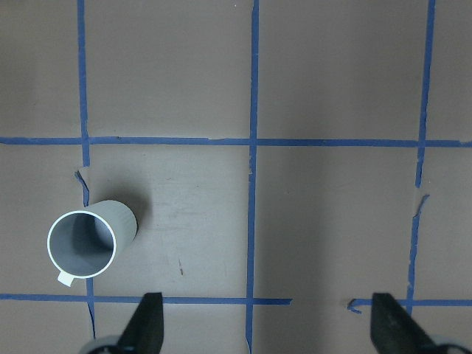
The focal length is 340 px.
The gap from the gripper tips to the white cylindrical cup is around 15.4 inches.
